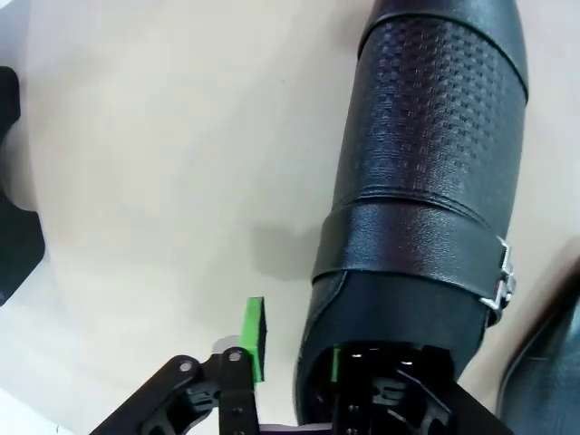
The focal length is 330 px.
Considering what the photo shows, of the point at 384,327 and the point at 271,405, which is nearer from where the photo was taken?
the point at 384,327

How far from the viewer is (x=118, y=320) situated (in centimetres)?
24.5

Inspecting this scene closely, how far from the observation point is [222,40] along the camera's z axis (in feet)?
0.507

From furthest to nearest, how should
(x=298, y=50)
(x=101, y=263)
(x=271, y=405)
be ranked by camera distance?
(x=271, y=405), (x=101, y=263), (x=298, y=50)

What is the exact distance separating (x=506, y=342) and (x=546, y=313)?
37 mm

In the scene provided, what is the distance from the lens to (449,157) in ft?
0.308

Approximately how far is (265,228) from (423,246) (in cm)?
11.4

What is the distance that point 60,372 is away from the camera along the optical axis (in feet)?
1.019

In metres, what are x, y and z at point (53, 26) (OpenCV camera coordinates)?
(-0.169, -0.143, 0.160)

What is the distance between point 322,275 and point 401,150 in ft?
0.152

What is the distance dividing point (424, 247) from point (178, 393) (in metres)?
0.086

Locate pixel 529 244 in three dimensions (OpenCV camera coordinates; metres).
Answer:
(0.148, 0.012, 0.165)

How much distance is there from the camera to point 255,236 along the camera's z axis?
194 mm

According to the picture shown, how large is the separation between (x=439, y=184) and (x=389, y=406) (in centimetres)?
7.3

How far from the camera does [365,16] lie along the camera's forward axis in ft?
0.455

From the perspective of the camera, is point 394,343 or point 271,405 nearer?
point 394,343

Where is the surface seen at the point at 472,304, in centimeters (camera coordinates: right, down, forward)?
(5.7, 2.5, 9.0)

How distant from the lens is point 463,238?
9.0cm

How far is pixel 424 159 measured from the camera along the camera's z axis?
0.312 ft

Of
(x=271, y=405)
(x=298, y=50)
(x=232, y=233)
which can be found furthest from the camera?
(x=271, y=405)

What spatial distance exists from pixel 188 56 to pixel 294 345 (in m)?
0.196

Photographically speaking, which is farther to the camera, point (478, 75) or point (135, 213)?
point (135, 213)

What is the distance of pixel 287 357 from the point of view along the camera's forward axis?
0.739 ft
